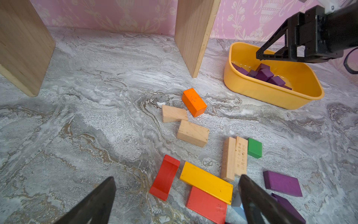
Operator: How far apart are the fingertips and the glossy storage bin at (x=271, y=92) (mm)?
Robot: Around 339mm, I'd say.
